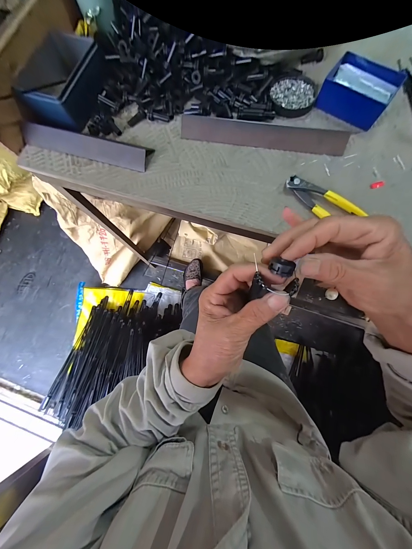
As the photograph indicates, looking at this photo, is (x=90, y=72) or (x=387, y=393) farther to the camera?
(x=90, y=72)

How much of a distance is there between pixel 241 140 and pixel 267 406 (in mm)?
503

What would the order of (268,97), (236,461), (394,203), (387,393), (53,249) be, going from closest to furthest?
(236,461) < (387,393) < (394,203) < (268,97) < (53,249)

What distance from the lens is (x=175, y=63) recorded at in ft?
1.228

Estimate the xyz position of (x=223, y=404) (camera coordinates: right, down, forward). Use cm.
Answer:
(3.2, 23.4, 37.4)

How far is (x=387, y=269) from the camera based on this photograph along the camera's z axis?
14.2 centimetres

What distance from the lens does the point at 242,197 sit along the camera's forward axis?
1.142 ft

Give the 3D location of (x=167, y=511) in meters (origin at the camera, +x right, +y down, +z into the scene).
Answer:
(-0.031, 0.189, 0.167)

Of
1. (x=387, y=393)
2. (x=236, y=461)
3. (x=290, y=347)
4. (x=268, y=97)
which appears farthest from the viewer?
(x=290, y=347)

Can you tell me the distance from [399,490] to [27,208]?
178.5 centimetres

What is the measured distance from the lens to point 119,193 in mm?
363

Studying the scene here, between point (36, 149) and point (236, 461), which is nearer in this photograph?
point (236, 461)

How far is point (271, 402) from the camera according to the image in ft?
1.359

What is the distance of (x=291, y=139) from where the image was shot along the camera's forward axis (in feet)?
1.171

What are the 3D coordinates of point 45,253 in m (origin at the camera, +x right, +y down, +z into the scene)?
(-0.994, -0.130, 1.290)

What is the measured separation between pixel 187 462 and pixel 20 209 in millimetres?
1685

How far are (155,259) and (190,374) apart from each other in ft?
2.942

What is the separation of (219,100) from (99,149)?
23.6 centimetres

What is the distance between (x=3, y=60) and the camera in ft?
1.085

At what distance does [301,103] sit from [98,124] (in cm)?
37.6

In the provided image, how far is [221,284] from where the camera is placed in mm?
182

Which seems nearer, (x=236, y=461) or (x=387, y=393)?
(x=236, y=461)

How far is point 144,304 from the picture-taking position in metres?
1.012
